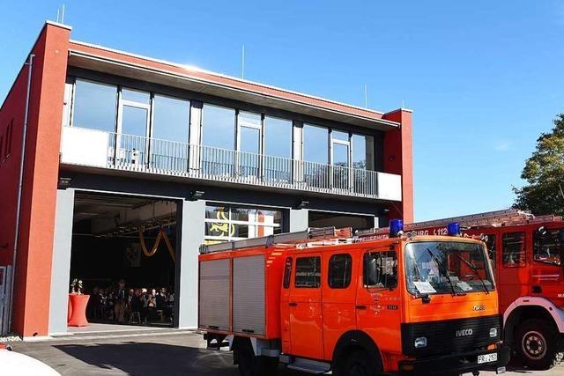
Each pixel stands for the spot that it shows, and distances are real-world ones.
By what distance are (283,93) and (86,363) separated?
45.3 feet

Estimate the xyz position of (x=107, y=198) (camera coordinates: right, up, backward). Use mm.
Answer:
(-7794, -474, -24297)

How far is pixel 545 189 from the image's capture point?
28391mm

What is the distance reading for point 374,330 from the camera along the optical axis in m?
7.55

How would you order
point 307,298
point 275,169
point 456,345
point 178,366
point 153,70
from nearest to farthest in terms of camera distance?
point 456,345, point 307,298, point 178,366, point 153,70, point 275,169

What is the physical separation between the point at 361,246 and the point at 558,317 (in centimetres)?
459

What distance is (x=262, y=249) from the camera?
9.84 m

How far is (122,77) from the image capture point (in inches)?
736

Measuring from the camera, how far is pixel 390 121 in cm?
2469

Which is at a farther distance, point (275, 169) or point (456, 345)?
point (275, 169)

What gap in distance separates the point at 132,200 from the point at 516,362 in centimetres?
1782

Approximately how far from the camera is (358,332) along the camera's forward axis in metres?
7.77

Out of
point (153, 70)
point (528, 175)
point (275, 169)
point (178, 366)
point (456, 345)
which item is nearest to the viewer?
point (456, 345)

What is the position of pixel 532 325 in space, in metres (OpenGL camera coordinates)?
(4.88, -2.68, -10.56)

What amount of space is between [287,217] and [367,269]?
1394cm

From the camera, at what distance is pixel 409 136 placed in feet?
82.2

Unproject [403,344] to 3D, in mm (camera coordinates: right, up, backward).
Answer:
(1576, -2041, -7059)

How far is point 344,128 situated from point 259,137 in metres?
4.57

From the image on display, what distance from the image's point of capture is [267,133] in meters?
22.0

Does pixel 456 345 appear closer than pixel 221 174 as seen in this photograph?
Yes

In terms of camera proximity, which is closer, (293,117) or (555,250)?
(555,250)

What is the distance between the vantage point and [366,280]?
7910 millimetres

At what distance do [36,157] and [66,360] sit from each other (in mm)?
6800
